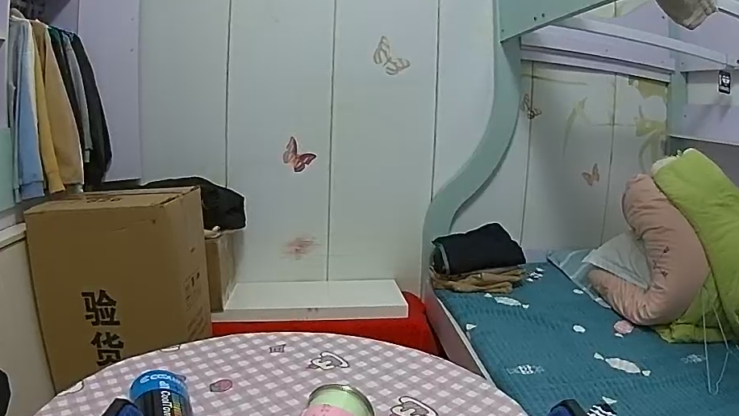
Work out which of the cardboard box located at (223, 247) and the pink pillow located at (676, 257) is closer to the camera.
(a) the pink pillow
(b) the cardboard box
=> a
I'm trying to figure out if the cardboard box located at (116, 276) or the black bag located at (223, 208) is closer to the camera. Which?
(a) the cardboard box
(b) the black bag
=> a
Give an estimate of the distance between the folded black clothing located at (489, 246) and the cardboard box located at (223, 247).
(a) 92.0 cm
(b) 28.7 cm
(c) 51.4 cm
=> a
